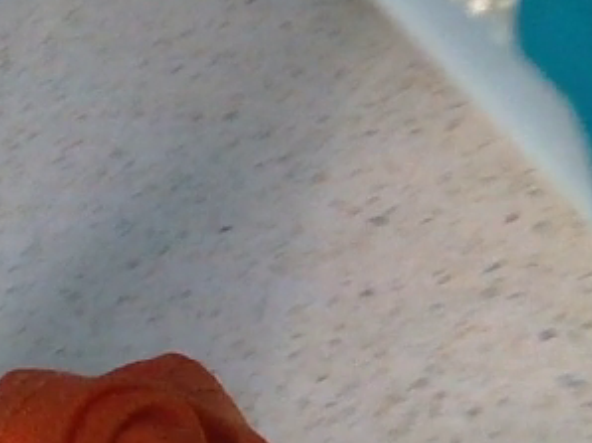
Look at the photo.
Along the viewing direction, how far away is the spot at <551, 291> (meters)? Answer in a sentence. The z-distance from the camera to the spot at <551, 291> is 0.267 meters.
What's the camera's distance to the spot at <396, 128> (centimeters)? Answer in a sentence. The spot at <396, 128> sits 29.4 centimeters from the camera.
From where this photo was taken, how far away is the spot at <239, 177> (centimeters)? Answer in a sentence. The depth of the spot at <239, 177> is 30.5 centimeters.
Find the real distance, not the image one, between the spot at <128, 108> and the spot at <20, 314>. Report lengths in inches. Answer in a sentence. As the crow flies, the spot at <128, 108> to the spot at <20, 314> is 3.9 inches.
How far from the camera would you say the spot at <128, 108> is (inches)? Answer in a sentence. The camera is separated from the spot at <128, 108> by 12.8 inches.
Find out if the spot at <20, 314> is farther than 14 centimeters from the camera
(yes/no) yes
